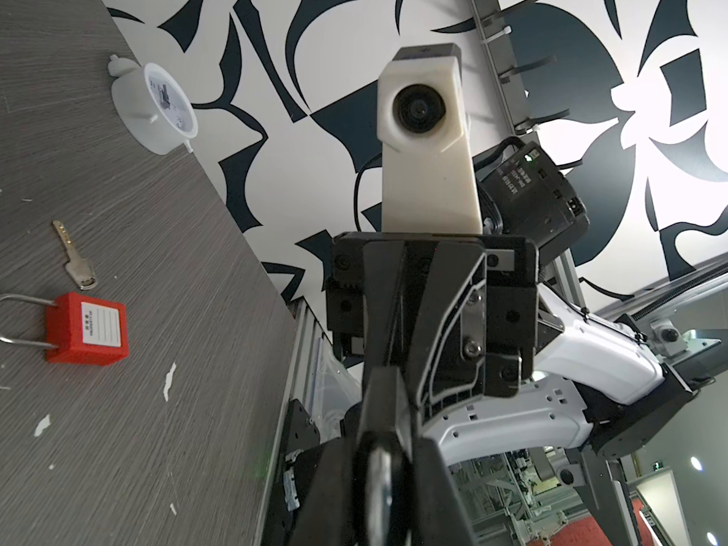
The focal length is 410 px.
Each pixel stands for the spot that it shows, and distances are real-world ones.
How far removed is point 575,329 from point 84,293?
38.8cm

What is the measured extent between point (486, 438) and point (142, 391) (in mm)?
319

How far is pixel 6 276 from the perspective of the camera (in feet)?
0.87

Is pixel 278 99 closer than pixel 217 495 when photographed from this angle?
No

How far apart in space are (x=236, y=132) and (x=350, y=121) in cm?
17.2

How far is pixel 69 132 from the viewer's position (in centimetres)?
35.3

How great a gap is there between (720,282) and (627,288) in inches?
6.10

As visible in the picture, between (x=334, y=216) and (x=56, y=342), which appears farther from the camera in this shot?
(x=334, y=216)

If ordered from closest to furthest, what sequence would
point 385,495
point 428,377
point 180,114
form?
point 385,495, point 428,377, point 180,114

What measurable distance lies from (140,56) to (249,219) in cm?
26.2

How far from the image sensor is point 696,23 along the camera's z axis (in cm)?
55.8

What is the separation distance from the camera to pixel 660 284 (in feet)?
2.45

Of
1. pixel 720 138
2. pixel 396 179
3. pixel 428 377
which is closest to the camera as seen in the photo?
pixel 428 377

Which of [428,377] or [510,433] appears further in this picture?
[510,433]

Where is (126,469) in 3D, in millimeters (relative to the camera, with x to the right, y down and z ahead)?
(-161, 123, 300)

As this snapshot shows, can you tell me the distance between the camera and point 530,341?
0.613ft

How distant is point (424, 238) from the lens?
0.18m

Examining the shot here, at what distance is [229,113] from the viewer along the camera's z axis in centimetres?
59.9

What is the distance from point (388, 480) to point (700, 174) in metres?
0.83

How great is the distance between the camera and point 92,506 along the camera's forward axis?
0.887 ft

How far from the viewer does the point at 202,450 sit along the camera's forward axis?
0.38 metres

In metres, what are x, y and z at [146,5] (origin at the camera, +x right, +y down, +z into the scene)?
(-0.294, -0.340, 0.534)

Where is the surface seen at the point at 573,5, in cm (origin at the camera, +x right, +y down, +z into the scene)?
(30.0, -35.8, 54.5)
